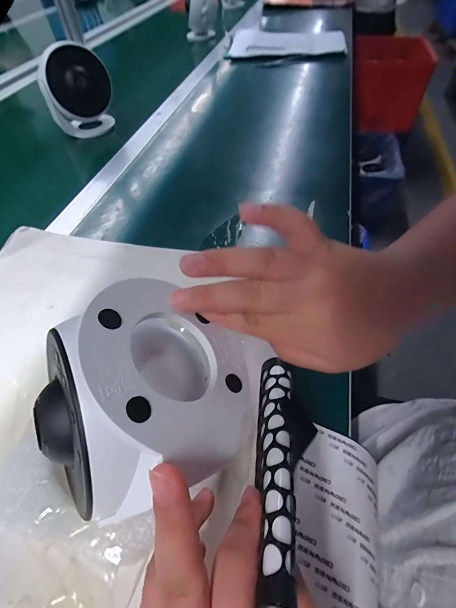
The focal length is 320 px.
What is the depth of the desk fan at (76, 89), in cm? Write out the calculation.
Edge pixels: (57, 41), (98, 136)
Actual size ≈ 18.3 cm
Apparent size = √((98 - 57)² + (136 - 41)²) = 103 px
Depth = focal length · actual size / apparent size = 320 · 18.3 / 103 = 56.9 cm
